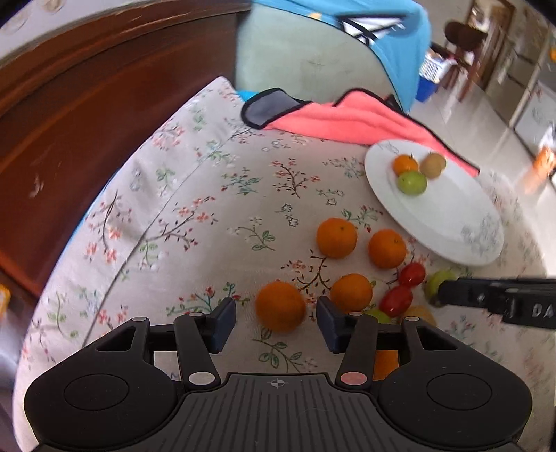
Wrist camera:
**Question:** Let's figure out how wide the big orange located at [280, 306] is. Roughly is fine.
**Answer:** 3 centimeters

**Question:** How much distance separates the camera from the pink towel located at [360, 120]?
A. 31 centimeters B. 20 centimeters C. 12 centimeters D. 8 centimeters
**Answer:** A.

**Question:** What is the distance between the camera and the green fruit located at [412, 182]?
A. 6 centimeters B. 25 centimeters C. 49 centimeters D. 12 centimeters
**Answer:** B.

